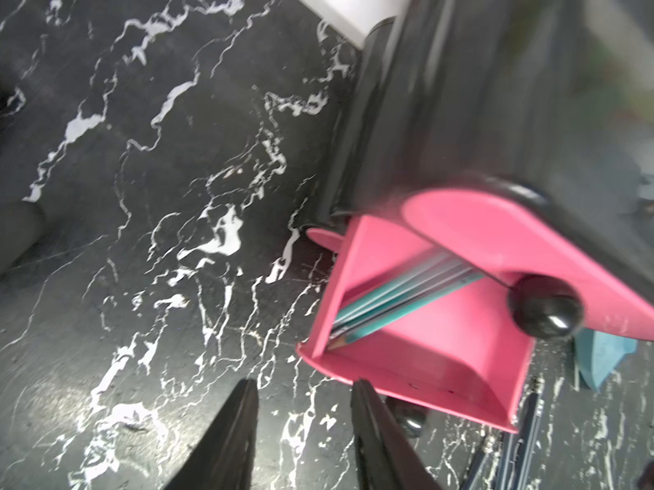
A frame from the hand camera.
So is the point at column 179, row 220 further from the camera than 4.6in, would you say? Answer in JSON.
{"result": true}
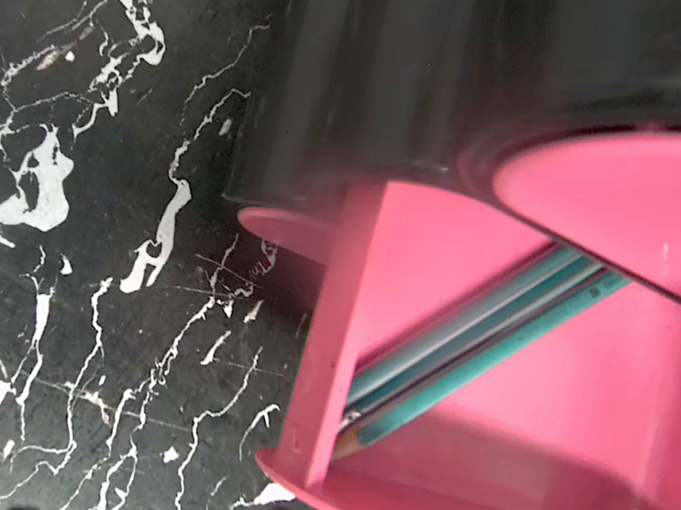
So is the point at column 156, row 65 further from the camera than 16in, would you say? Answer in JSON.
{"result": false}
